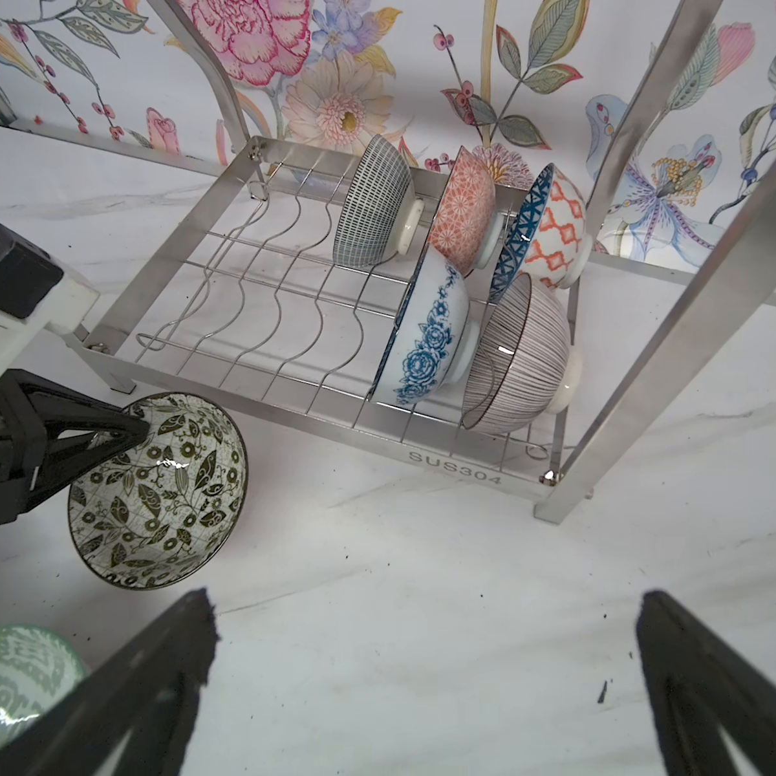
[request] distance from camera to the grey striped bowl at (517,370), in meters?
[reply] About 0.261 meters.
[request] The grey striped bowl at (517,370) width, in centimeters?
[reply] 6.1 centimeters wide.
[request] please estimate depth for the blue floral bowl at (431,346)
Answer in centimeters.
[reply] Maybe 27.8 centimeters.
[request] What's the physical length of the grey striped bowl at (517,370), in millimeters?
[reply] Around 92 millimeters, longest side.
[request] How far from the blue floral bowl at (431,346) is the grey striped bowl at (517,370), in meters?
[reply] Close to 0.056 meters.
